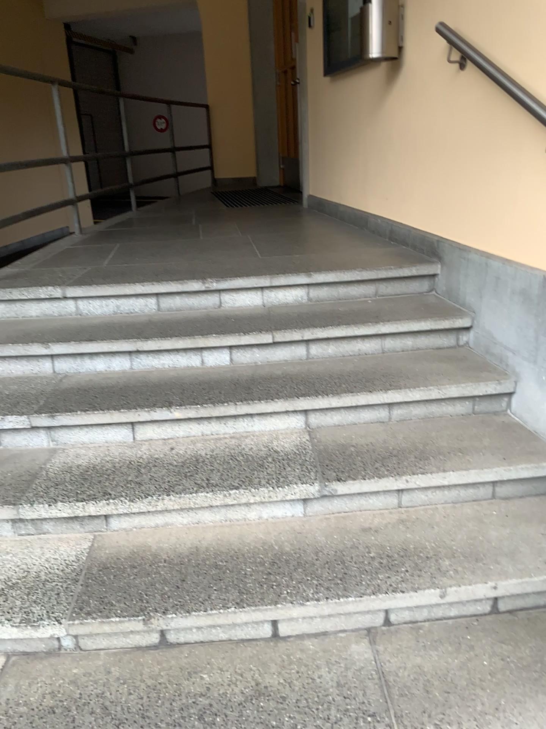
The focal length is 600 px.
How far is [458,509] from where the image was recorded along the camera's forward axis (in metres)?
1.88

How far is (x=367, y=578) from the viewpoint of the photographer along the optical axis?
163 centimetres

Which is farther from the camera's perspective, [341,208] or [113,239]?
[341,208]

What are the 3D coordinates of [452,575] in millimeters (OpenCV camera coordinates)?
(487, 590, 1630)

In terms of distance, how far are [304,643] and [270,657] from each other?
103mm

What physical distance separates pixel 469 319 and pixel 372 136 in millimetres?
1493

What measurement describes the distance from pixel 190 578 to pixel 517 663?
0.87 metres

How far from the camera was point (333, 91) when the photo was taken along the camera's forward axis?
413cm

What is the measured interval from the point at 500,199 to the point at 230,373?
1167mm

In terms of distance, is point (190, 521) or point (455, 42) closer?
point (190, 521)

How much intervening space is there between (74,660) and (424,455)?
1193 mm

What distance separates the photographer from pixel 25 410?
2.12 meters

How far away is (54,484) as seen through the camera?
1.92m

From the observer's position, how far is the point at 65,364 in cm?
239

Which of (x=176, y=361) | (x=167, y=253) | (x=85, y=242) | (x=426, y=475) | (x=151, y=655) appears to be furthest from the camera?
(x=85, y=242)

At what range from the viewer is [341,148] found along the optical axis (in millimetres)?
4027

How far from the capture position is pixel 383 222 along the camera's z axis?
11.2ft

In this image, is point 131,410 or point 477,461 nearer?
point 477,461

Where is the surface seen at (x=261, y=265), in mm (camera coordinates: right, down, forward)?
(-46, -414, 2730)

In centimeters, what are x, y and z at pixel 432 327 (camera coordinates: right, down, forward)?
(63, -11, 235)

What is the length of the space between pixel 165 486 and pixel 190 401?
1.18 ft

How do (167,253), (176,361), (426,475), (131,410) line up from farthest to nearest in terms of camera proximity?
(167,253), (176,361), (131,410), (426,475)

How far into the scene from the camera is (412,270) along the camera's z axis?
8.79ft
